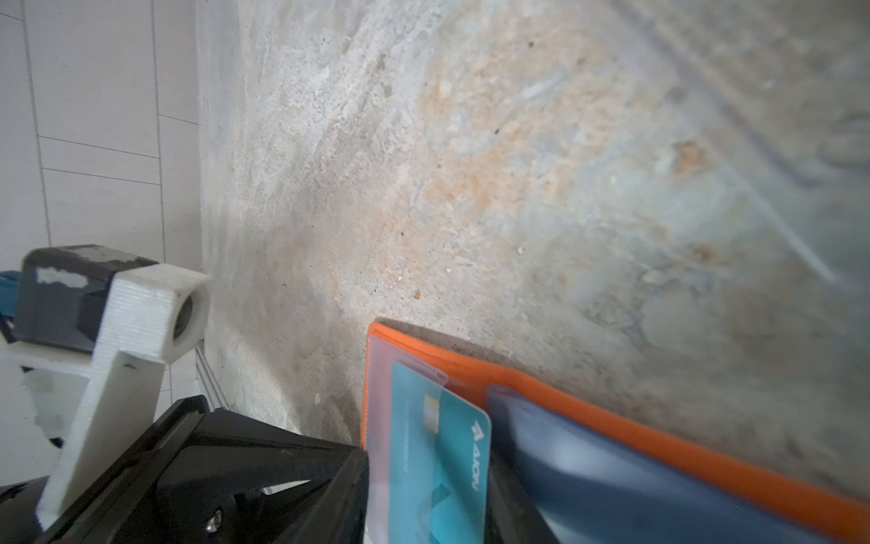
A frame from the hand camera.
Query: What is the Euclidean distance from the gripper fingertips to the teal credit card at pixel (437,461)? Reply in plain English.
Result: From the end effector fingertips to the teal credit card at pixel (437,461) it is 1 cm.
